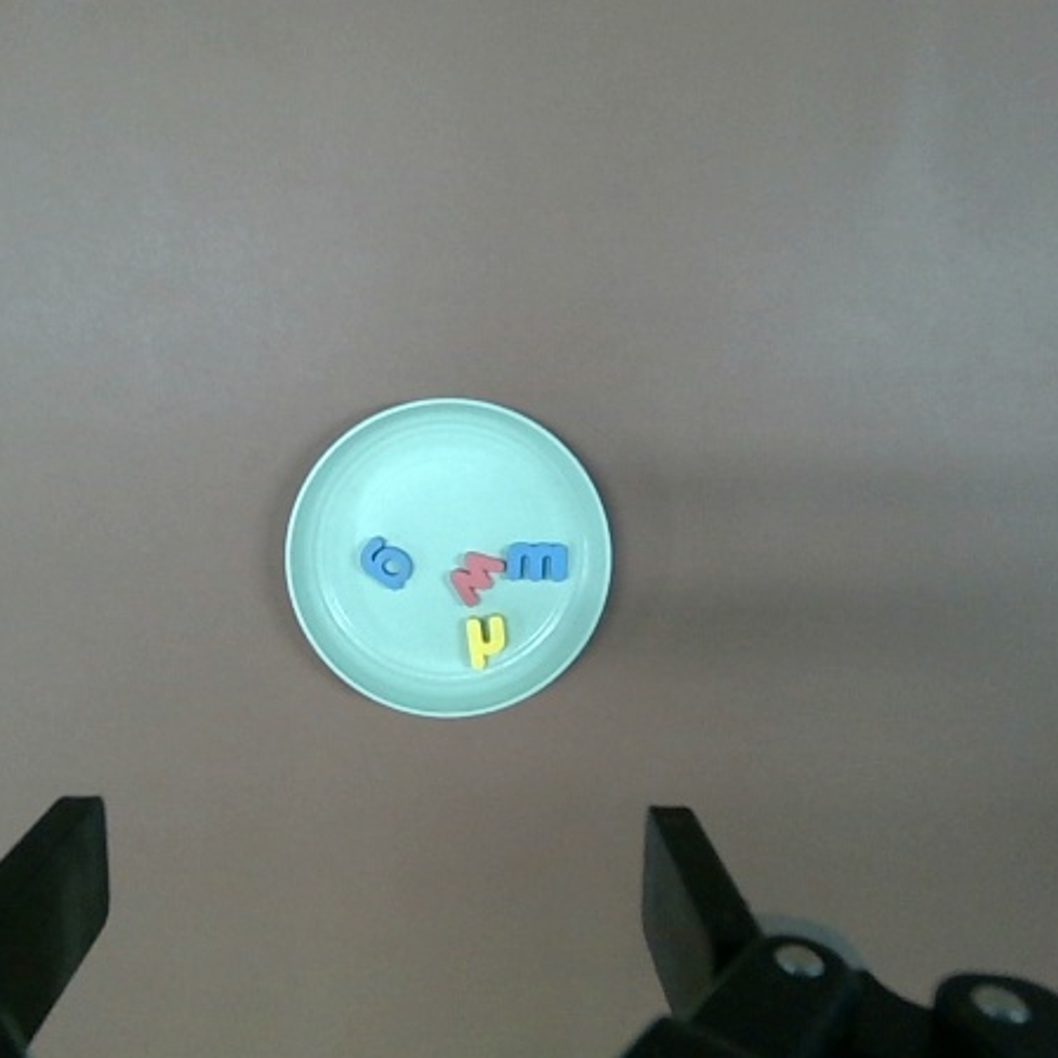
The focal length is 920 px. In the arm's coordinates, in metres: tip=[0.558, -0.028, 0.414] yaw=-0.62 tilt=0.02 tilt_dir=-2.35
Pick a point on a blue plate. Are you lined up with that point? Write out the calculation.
Blue plate: pixel (446, 531)
Going straight down, the gripper lands at: (423, 529)
Error right in the image ≈ 0.014 m
Error up in the image ≈ -0.001 m
Image right, in the arm's axes = (cos(yaw), sin(yaw)) = (cos(-0.62), sin(-0.62)) = (0.814, -0.581)
Image up, in the arm's axes = (-sin(yaw), cos(yaw)) = (0.581, 0.814)
Move = error right × image right + error up × image up = 0.014 × (0.814, -0.581) + (-0.001) × (0.581, 0.814) = (0.011, -0.009) m
Target = tip + move = (0.558, -0.028) + (0.011, -0.009) = (0.569, -0.037) m
Distance to move = √(0.011² + (-0.009)²) = 0.014 m
Lined up (within 0.02 m)? 0.014 < 0.02, so yes
